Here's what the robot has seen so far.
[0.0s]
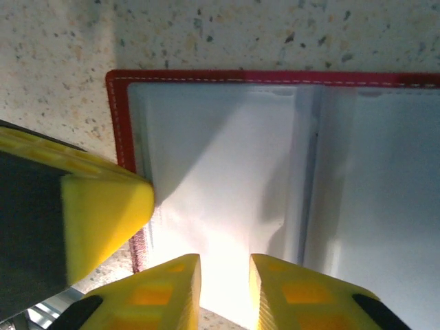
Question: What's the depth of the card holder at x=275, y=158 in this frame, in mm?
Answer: 92 mm

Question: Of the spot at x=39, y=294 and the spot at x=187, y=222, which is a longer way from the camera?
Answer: The spot at x=187, y=222

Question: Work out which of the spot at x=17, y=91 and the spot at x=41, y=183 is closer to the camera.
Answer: The spot at x=41, y=183

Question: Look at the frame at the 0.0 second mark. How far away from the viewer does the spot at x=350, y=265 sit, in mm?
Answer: 94 mm

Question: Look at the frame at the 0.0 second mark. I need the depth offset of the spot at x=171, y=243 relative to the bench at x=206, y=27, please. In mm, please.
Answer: 40 mm

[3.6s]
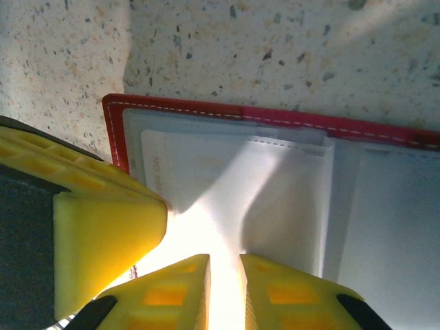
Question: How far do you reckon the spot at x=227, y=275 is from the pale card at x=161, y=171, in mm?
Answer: 47 mm

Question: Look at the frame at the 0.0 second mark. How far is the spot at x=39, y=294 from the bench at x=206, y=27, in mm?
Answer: 96 mm

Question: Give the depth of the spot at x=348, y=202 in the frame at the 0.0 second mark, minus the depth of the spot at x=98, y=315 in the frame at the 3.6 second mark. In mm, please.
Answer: 31 mm

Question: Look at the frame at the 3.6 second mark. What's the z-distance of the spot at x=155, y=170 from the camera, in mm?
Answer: 103 mm

